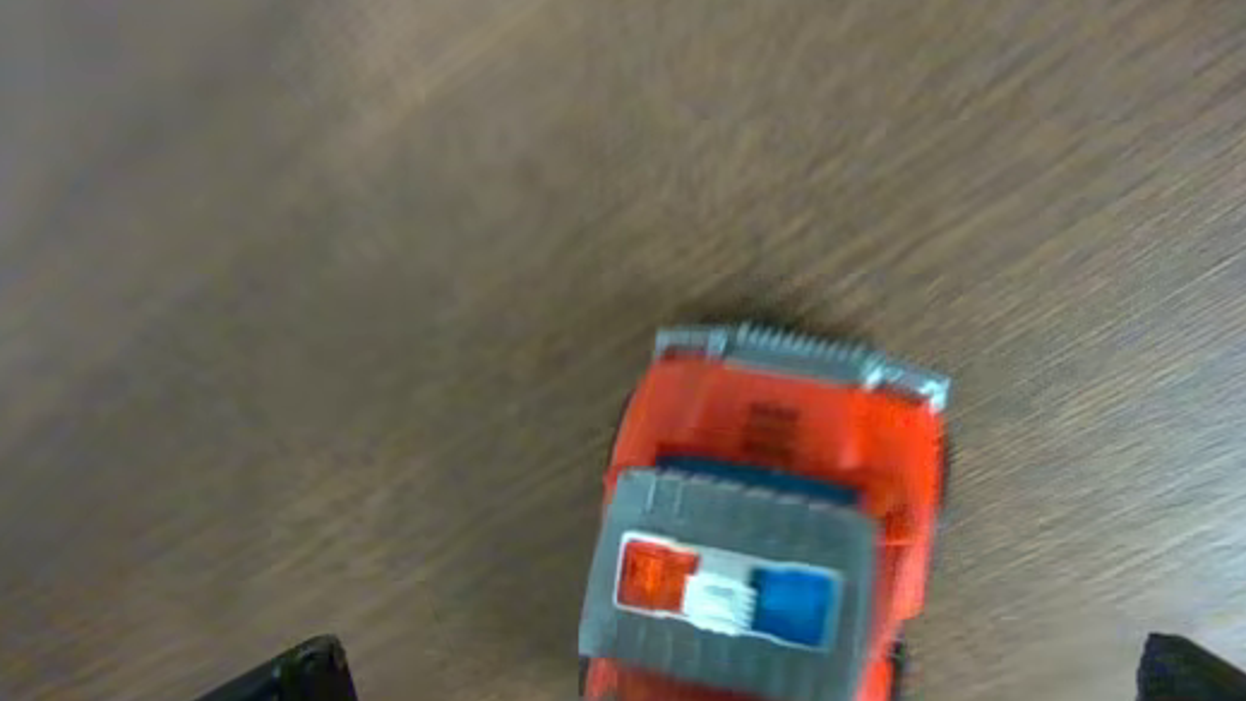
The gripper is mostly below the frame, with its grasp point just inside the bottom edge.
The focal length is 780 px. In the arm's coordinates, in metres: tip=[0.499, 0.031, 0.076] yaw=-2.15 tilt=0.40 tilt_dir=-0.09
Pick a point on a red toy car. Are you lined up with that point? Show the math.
Red toy car: at (776, 466)
Where the gripper would land: (737, 652)
Offset right in the image: about 0.002 m
Offset up in the image: about 0.021 m
Image right, in the arm's axes = (cos(yaw), sin(yaw)) = (cos(-2.15), sin(-2.15)) = (-0.547, -0.837)
Image up, in the arm's axes = (-sin(yaw), cos(yaw)) = (0.837, -0.547)
Move = offset right * image right + offset up * image up = 0.002 * (-0.547, -0.837) + 0.021 * (0.837, -0.547) = (0.016, -0.013) m
Goal = tip + move = (0.499, 0.031) + (0.016, -0.013) = (0.515, 0.018) m
Distance to move = sqrt(0.016^2 + (-0.013)^2) = 0.021 m
Lined up (within 0.02 m)? 0.021 >= 0.02, so no
